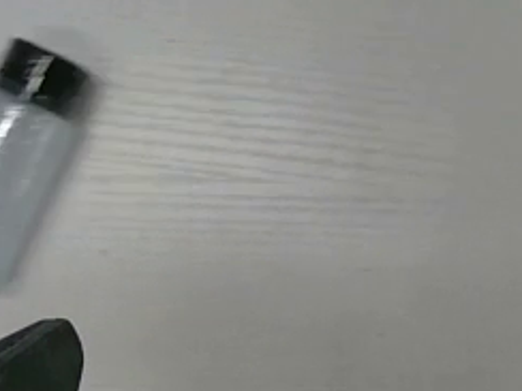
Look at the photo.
Do you know how wide the black cap @ (37, 75) is? Tell me briefly.
Answer:
Edge to edge, the black cap @ (37, 75) spans 1.9 centimetres.
Compute the norm of the vector from the black cap @ (37, 75) to the black-capped vial @ (5, 167). Tell me briefly.
Answer:
distance from the black cap @ (37, 75) to the black-capped vial @ (5, 167) is roughly 3.6 centimetres
Quick one: depth of the black cap @ (37, 75)? Tell me briefly.
Answer:
The depth of the black cap @ (37, 75) is 29.7 centimetres.
What's the end-to-end length of the black cap @ (37, 75)? Tell me briefly.
Answer:
The true length of the black cap @ (37, 75), not its pixel size, is 3.0 centimetres.
Give me the depth of the black-capped vial @ (5, 167). Tell me briefly.
Answer:
The estimated depth of the black-capped vial @ (5, 167) from the camera is 30.4 centimetres.
